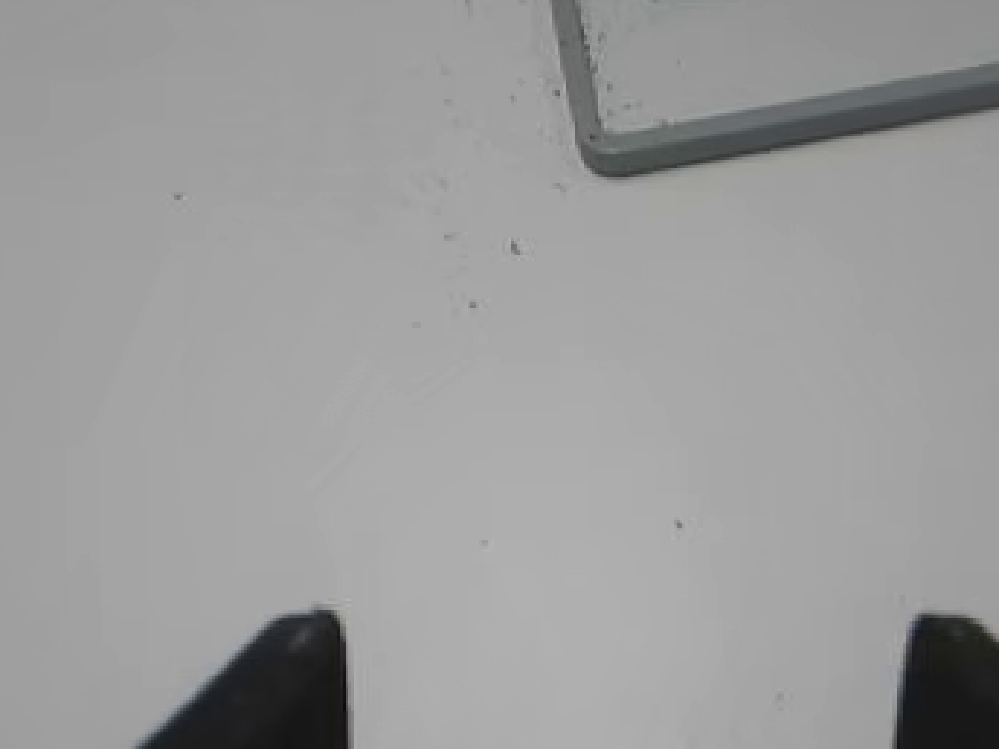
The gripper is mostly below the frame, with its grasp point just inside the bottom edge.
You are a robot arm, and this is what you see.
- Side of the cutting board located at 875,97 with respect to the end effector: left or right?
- Right, I think.
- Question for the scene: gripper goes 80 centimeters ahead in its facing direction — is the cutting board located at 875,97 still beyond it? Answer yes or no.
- no
